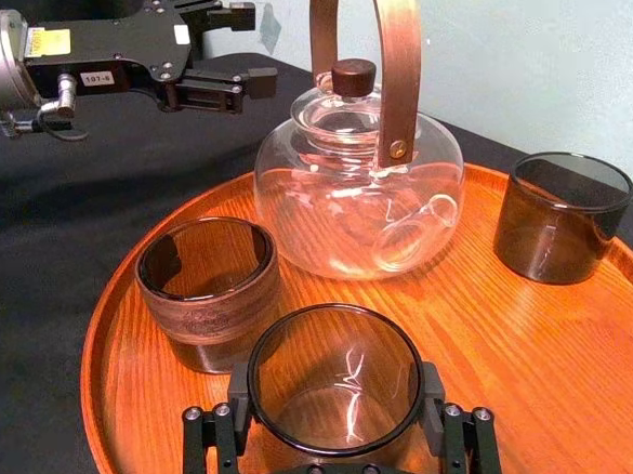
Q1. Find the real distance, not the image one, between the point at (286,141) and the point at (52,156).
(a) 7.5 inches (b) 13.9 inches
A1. b

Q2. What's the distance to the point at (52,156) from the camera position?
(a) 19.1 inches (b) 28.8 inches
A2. a

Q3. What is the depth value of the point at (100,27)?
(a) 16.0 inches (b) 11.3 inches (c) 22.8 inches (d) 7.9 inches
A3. b

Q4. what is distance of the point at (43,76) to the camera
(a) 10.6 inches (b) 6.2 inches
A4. a

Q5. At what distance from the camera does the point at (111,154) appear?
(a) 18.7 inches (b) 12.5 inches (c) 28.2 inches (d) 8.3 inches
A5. a

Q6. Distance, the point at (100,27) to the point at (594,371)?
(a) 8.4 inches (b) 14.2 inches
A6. b

